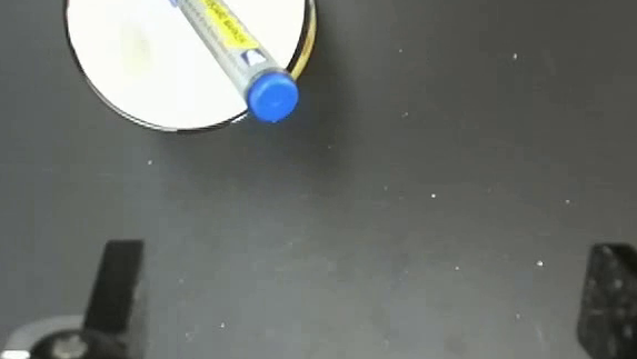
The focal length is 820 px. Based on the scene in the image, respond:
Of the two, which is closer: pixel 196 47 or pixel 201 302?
pixel 196 47

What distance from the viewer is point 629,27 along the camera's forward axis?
0.375 metres

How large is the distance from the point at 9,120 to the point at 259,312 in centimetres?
16.0

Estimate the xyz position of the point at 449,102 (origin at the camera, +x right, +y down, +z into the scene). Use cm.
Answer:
(5.9, -3.5, 38.4)

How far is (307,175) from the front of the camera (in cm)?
39.2

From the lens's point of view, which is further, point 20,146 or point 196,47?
point 20,146

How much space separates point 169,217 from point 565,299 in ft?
0.621

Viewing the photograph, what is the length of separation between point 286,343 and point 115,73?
167 mm

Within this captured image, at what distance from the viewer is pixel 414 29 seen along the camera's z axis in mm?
381

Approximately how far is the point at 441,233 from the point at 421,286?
2.7cm

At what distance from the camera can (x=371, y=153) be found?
38.9 cm

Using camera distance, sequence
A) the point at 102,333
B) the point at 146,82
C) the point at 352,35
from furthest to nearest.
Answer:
the point at 352,35 > the point at 146,82 > the point at 102,333

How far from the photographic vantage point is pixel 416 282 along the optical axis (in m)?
0.394

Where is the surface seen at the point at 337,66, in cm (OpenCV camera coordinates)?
(0.8, -5.3, 38.5)

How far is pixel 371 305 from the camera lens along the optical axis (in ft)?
1.303

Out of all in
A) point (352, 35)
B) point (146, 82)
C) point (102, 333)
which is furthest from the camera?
point (352, 35)

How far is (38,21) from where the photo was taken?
39.2 centimetres

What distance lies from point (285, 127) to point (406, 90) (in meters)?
0.059

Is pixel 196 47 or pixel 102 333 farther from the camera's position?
pixel 196 47

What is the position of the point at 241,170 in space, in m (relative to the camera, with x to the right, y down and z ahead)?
(-0.038, -0.004, 0.394)

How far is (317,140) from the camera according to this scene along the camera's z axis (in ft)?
1.279

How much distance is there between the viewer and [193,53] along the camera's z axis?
1.003 ft

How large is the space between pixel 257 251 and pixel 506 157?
0.124 metres
